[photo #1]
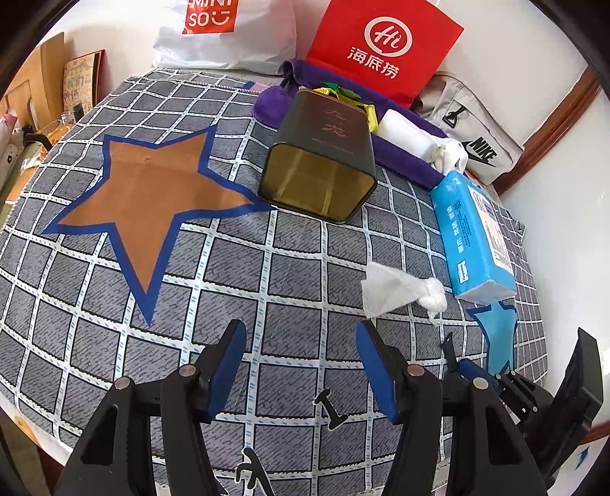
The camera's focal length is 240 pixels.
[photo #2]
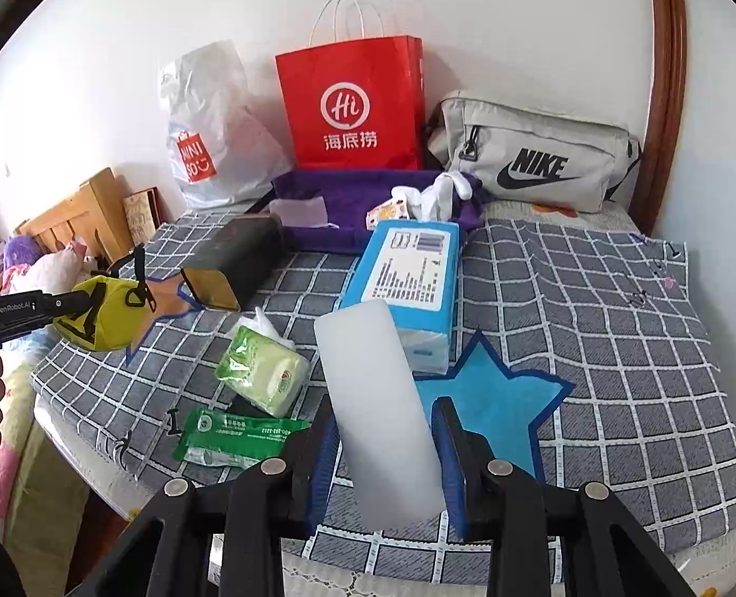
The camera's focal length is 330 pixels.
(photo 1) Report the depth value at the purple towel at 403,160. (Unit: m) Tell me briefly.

Roughly 0.251 m from the viewpoint.

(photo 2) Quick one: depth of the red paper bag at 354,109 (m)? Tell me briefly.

Around 0.481 m.

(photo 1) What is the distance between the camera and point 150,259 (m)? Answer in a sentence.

It's about 0.134 m away.

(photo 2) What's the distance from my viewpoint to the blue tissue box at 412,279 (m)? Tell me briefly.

Roughly 0.275 m.

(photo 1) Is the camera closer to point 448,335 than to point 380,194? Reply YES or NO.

YES

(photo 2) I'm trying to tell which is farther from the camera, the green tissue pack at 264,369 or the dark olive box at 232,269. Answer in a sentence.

The more distant is the dark olive box.

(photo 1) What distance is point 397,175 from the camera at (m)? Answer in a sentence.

It's roughly 0.275 m from the lens.

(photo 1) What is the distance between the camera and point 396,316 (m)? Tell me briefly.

Roughly 0.181 m from the viewpoint.

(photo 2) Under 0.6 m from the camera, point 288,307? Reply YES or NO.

YES

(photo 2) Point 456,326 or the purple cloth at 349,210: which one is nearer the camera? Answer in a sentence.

I'd say point 456,326.

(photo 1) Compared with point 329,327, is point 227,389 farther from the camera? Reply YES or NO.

NO

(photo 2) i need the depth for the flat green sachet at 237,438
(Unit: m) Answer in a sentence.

The camera is 0.235 m from the flat green sachet at 237,438.

